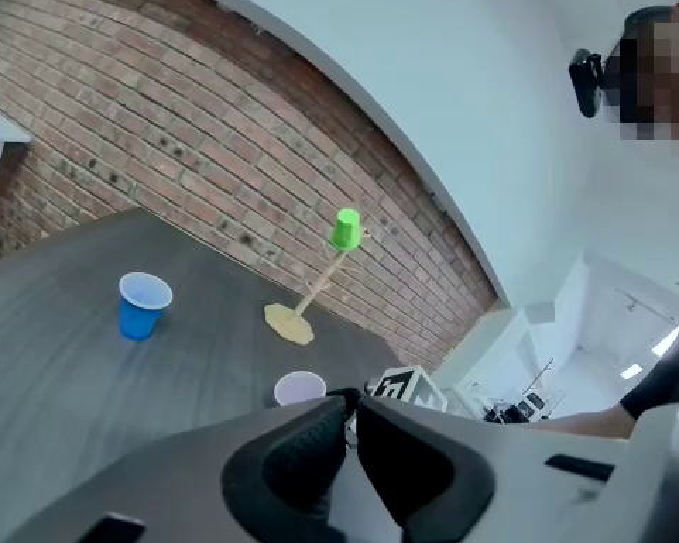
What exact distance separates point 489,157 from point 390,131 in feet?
1.50

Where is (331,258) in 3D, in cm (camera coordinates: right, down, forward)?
(-3.4, -5.1, 84.4)

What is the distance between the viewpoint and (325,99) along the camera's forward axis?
624 millimetres

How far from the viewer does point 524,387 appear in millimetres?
2366

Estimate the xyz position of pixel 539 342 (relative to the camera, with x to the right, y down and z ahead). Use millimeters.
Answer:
(2368, 788, 1859)

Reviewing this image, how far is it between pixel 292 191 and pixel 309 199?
0.214ft

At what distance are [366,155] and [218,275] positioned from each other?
2.099 feet

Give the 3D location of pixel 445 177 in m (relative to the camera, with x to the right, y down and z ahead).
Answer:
(0.383, -0.354, 0.710)

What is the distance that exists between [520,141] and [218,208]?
51.96 inches

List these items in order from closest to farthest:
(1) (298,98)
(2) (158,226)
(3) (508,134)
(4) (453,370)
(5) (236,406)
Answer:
(5) (236,406) < (2) (158,226) < (1) (298,98) < (3) (508,134) < (4) (453,370)

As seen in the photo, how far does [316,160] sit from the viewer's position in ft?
2.28

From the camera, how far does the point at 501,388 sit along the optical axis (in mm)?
2002

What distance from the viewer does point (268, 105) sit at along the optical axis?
22.94 inches

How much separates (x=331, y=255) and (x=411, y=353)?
855mm

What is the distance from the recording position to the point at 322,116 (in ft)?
2.12

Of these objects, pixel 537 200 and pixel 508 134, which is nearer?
pixel 508 134

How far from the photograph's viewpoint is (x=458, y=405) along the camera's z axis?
107.0cm

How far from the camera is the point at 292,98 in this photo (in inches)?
23.41

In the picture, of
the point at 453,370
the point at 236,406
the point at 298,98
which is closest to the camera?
the point at 236,406

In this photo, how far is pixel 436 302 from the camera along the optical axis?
1.14 meters

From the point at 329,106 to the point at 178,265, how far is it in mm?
671

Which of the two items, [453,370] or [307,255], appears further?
[453,370]

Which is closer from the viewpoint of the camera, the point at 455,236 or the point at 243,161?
the point at 243,161
